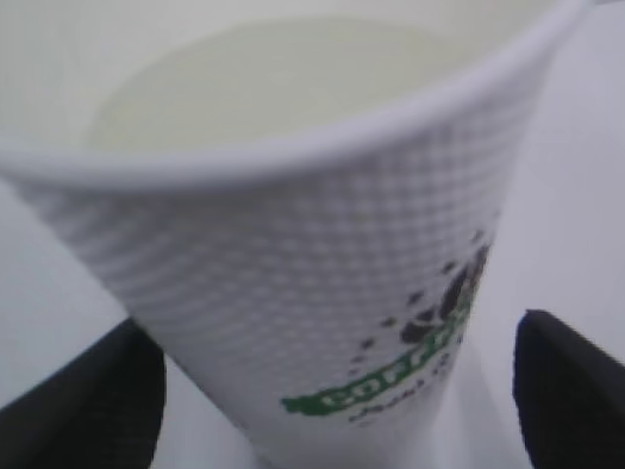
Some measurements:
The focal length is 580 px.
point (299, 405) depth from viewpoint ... 97mm.
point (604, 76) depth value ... 238mm.
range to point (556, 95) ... 233mm.
